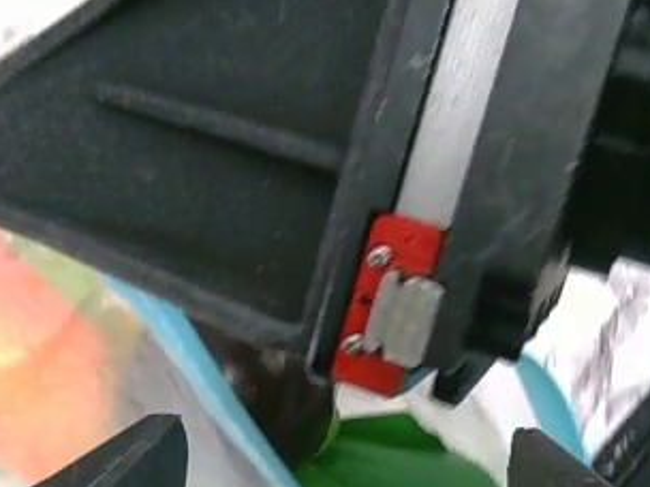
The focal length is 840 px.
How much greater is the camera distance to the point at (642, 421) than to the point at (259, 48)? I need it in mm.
Approx. 381mm.

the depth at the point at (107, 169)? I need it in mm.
Approx. 125mm.

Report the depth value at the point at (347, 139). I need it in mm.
Approx. 111mm.

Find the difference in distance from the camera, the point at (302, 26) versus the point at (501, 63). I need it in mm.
Approx. 29mm.

